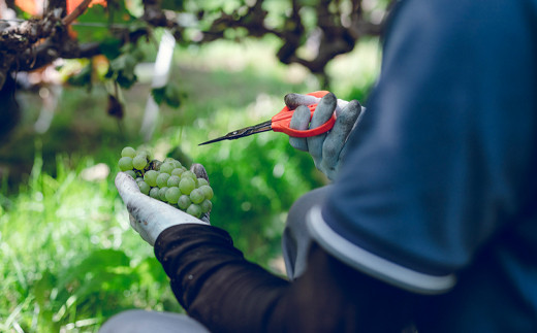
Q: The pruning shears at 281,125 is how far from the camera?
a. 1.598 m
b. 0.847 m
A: b.
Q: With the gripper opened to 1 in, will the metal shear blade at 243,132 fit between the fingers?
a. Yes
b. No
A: a.
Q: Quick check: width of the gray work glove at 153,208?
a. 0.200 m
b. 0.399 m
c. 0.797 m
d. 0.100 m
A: d.
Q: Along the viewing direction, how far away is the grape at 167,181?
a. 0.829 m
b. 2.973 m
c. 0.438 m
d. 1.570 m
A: a.
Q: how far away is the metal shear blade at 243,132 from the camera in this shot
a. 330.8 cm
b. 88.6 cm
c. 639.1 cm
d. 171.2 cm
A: b.
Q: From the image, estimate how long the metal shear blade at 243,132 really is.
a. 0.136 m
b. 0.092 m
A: b.
